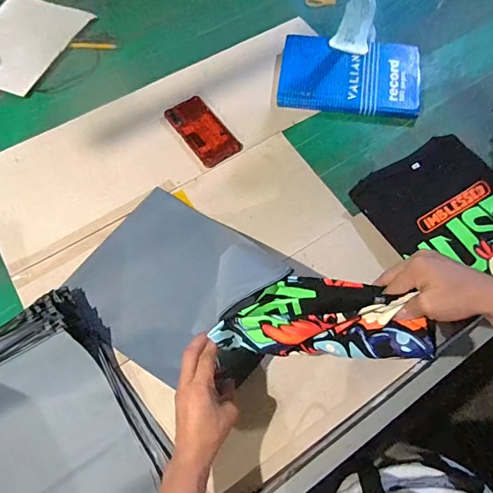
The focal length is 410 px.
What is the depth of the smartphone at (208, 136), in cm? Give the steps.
Edges: (180, 103), (226, 159)
Physical size across the line of sight: about 14.0 cm
Size in pixels = sqrt((226 - 180)^2 + (159 - 103)^2) = 72 px
Distance from the camera = focal length * physical size / size in pixels = 410 * 14.0 / 72 = 79.7 cm
